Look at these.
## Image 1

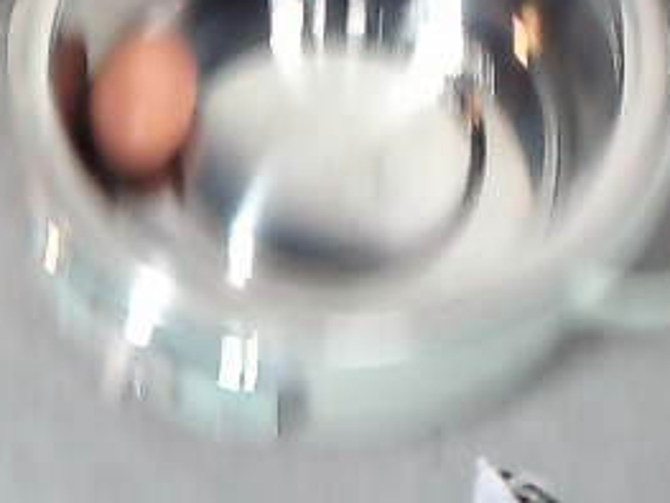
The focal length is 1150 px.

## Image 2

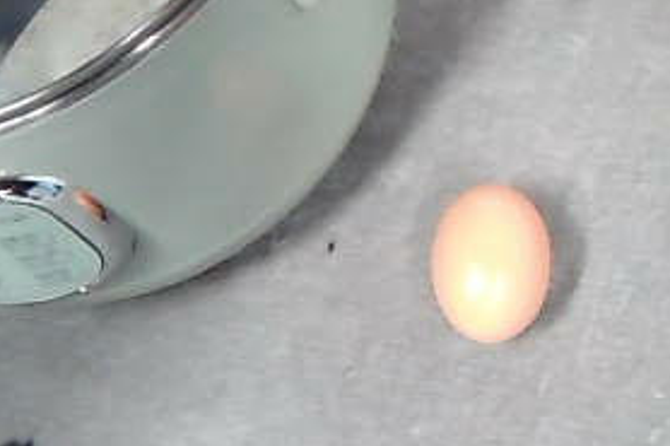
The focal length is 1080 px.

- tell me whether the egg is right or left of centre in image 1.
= left
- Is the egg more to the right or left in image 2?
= right
